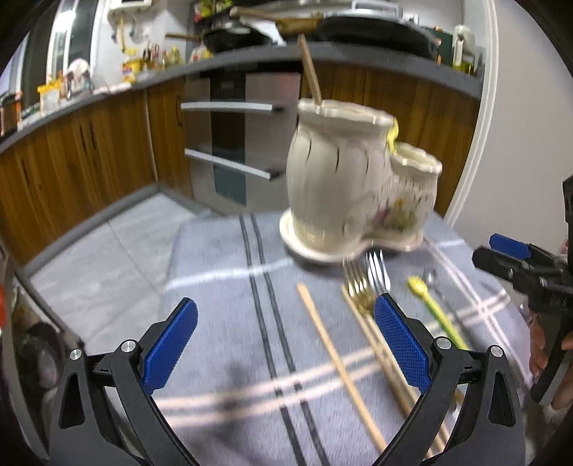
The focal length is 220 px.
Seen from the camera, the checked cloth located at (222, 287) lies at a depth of 19.9 cm.
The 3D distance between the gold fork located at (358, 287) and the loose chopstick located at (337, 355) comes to 7.1 cm.
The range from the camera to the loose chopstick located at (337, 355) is 15.5 cm.
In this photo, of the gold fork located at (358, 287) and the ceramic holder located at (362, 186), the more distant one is the gold fork.
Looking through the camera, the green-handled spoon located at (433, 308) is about 18.3 cm away.
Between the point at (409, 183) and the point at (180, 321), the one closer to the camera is the point at (180, 321).
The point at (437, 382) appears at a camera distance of 4.4 cm.
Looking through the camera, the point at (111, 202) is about 104.4 cm away.
